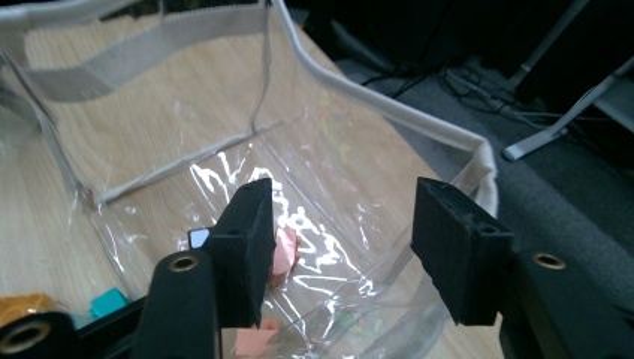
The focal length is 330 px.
The surface at (479, 190) is at a depth of 15.2 centimetres.
In the real scene, the surface at (534, 132) and the surface at (106, 86) are separated by 188.8 centimetres, point to point.
The distance between the lens and the surface at (353, 322) is 30.2 centimetres.
Measured from the camera, the farther of the surface at (41, 181) and the surface at (534, 132) is the surface at (534, 132).
Of the surface at (106, 86) and the surface at (573, 187), the one with the larger depth is the surface at (573, 187).
The surface at (411, 15) has a depth from the camera of 139.7 centimetres.
